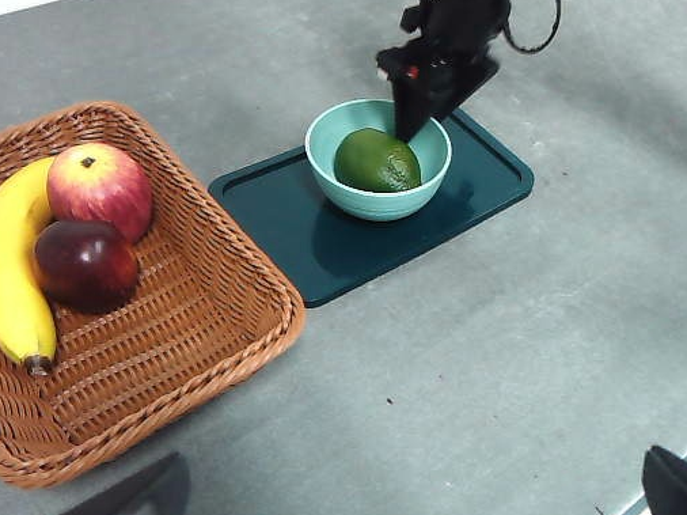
<question>In the gripper's own coordinates, how far up or down is the dark green avocado from its approach axis?</question>
<answer>15 millimeters up</answer>
<question>depth of the dark green avocado</question>
<answer>around 502 millimeters</answer>
<question>How far is the banana beyond where the jaws currently end, along the gripper axis?</question>
<answer>around 290 millimeters</answer>
<question>am i left of the dark green avocado</question>
<answer>no</answer>
